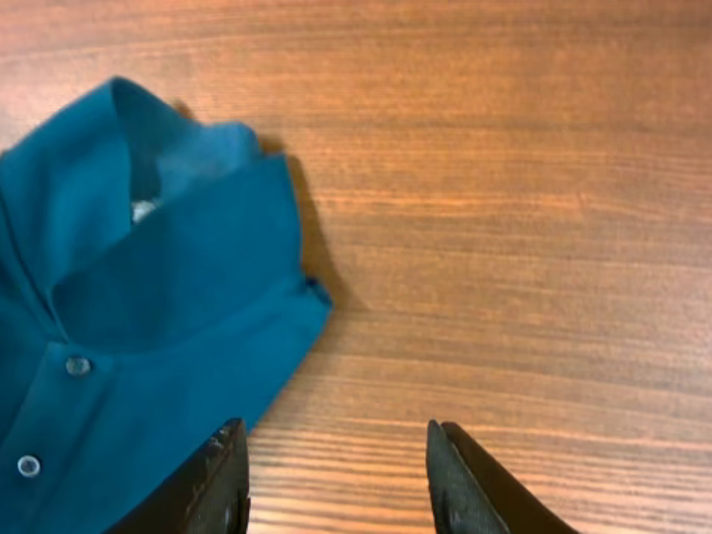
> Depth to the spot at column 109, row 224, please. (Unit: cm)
25.3 centimetres
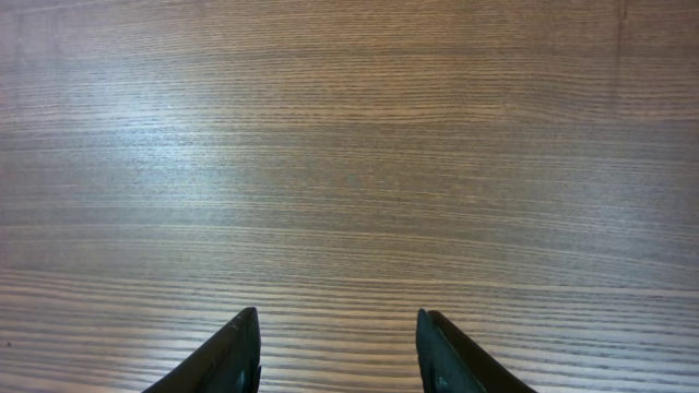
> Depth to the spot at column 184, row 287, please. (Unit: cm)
28.9 centimetres
